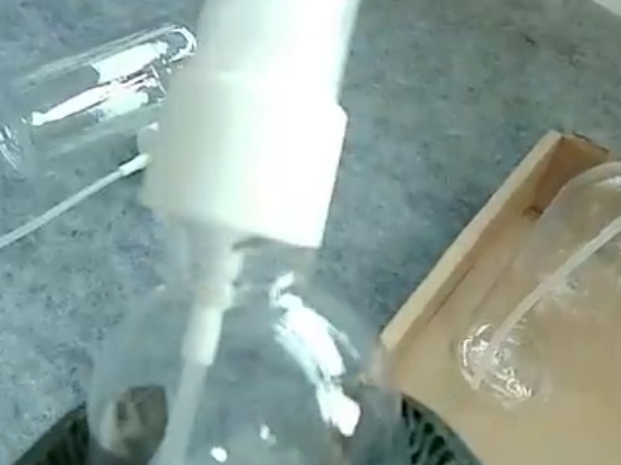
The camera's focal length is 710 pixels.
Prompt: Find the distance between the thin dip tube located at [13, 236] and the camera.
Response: 26.6 cm or so.

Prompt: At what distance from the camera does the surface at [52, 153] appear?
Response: Estimated at 29.7 cm.

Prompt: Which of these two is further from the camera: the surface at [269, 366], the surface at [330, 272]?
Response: The surface at [330, 272] is deeper.

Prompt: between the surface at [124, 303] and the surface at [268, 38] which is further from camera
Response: I'd go with the surface at [124, 303].

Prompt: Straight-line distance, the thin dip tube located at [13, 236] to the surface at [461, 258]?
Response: Estimated: 16.9 cm.

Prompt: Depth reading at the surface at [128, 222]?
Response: It's roughly 28.2 cm from the lens.

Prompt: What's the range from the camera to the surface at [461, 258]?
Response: The depth is 26.7 cm.

